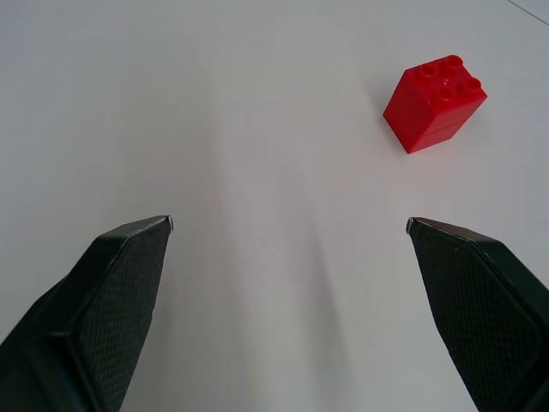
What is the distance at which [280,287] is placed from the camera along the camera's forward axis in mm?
160

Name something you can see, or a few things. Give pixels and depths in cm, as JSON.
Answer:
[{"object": "red cube", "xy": [433, 103], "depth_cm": 16.7}]

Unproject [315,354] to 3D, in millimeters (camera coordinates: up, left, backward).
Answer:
(-65, -19, -147)

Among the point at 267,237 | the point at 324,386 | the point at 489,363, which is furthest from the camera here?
the point at 267,237

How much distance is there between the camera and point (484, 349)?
0.07 metres

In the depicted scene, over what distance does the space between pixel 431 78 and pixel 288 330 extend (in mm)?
140

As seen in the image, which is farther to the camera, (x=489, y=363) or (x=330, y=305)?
(x=330, y=305)

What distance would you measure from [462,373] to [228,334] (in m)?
0.10

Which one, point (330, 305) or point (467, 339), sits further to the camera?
point (330, 305)

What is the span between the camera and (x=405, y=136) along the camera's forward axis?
0.624ft

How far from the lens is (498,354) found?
2.45 inches

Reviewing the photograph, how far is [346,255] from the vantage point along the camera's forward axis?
167 millimetres

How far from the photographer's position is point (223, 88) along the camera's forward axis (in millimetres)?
215

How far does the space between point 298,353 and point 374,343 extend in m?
0.03

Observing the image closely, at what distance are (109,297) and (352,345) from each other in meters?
0.12

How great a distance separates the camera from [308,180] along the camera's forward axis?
0.19 m

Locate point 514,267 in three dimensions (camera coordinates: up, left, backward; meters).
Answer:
(-0.012, -0.047, -0.065)

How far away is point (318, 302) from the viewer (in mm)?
157
